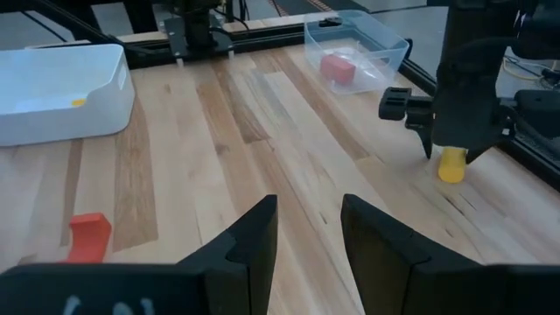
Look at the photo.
<question>Is the gap between the gripper fingertips and the yellow block at (453,163) larger than 650 mm, measured in a straight line? Write 1 for yes and 0 for no.</question>
<answer>0</answer>
<question>Seen in this image, does the red block at (337,69) lie left or right of the gripper?</question>
<answer>Right</answer>
<question>Taking the yellow block at (453,163) as the starting point, is the red block at (337,69) up or down in the frame?</question>
<answer>Up</answer>
